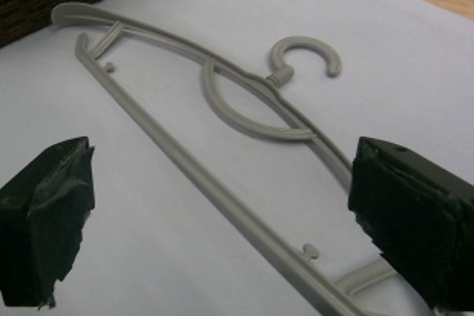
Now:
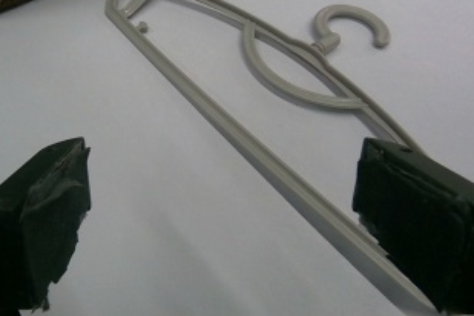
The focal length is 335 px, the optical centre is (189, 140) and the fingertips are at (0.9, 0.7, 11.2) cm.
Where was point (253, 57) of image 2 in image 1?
[212, 92]
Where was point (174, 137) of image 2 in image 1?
[136, 174]
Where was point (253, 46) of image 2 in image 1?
[213, 82]
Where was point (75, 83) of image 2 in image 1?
[46, 125]
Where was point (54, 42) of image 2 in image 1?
[27, 85]
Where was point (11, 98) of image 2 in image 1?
out of view
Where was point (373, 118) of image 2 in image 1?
[322, 149]
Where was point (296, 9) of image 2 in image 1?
[254, 43]
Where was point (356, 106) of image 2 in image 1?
[307, 137]
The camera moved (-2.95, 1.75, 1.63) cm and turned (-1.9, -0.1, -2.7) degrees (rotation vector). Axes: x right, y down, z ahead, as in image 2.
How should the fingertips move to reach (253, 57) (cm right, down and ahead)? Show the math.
Match in image 1: (212, 92)
Lens distortion: small
Without the rotation = (212, 92) rotated by (1.9, 0.1, 2.7) degrees = (215, 82)
Parallax in x = 215 - 253 = -38 px
Pixels from centre = 215 - 189 = 26 px
Depth = (focal length · move right - pixels from centre · move ahead) / parallax = (335 · (-2.95) - 26 · 1.63) / (-38) = (-988.25 - 42.38) / (-38) = -1030.63 / (-38) = 27.1 cm
Right of the camera = (x - centre x) · depth / focal length = (253 - 189) · 27.1 / 335 = 5.2 cm
Down from the camera = (y - centre y) · depth / focal length = (57 - 140) · 27.1 / 335 = -6.7 cm
From the fingertips = (right, down, depth) - fingertips = (5.2, -6.7, 27.1) - (0.9, 0.7, 11.2) = (4.3, -7.4, 15.9) cm
Between the fingers? no
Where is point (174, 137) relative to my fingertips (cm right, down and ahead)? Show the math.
Match in image 1: (136, 174)
Lens distortion: small
Without the rotation = (136, 174) rotated by (1.9, 0.1, 2.7) degrees = (135, 160)
Parallax in x = 135 - 174 = -39 px
Pixels from centre = 135 - 189 = -54 px
Depth = (focal length · move right - pixels from centre · move ahead) / parallax = (335 · (-2.95) - (-54) · 1.63) / (-39) = (-988.25 - (-88.02)) / (-39) = -900.23 / (-39) = 23.1 cm
Right of the camera = (x - centre x) · depth / focal length = (174 - 189) · 23.1 / 335 = -1.0 cm
Down from the camera = (y - centre y) · depth / focal length = (137 - 140) · 23.1 / 335 = -0.2 cm
From the fingertips = (right, down, depth) - fingertips = (-1.0, -0.2, 23.1) - (0.9, 0.7, 11.2) = (-1.9, -0.9, 11.9) cm
Between the fingers? no
